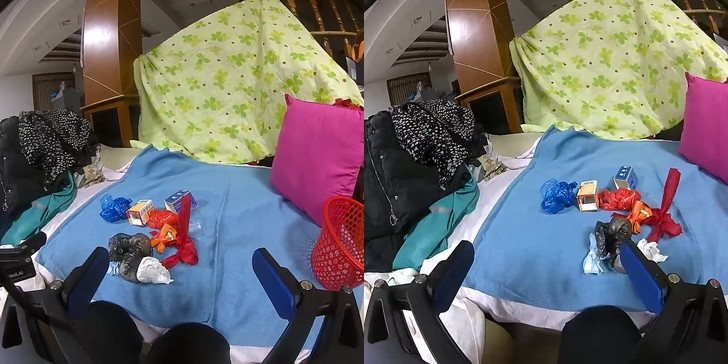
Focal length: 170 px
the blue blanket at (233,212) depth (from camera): 489 millimetres.
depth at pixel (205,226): 449 millimetres.
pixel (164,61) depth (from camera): 1056 millimetres.
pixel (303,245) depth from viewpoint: 344 millimetres.
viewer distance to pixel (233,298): 263 millimetres.
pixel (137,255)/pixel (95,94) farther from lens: Pixel (95,94).
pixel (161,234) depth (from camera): 387 millimetres.
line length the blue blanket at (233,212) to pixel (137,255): 300 millimetres.
